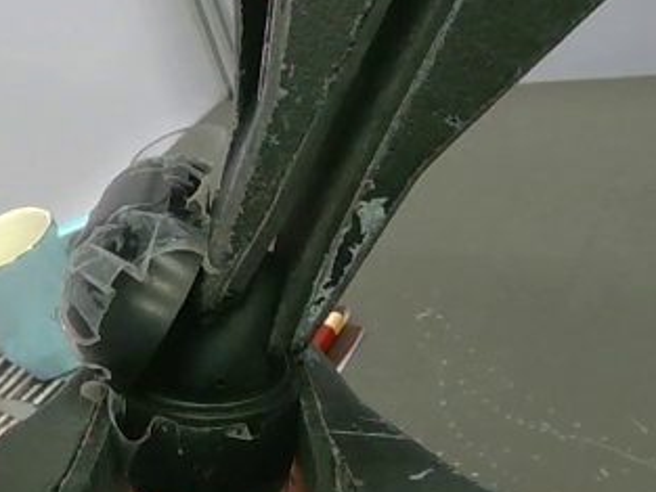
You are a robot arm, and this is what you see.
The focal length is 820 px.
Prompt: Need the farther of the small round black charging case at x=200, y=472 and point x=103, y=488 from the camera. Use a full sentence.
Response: In terms of distance to the camera, between the small round black charging case at x=200, y=472 and point x=103, y=488 the larger belongs to the small round black charging case at x=200, y=472.

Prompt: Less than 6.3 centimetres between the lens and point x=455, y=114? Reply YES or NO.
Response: NO

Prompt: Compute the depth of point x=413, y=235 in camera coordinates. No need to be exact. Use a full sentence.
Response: Along the camera's viewing axis, point x=413, y=235 is 63 centimetres out.

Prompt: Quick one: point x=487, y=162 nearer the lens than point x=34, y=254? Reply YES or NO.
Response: NO

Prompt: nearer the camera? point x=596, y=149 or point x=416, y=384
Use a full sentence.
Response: In the depth comparison of point x=596, y=149 and point x=416, y=384, the closer one is point x=416, y=384.

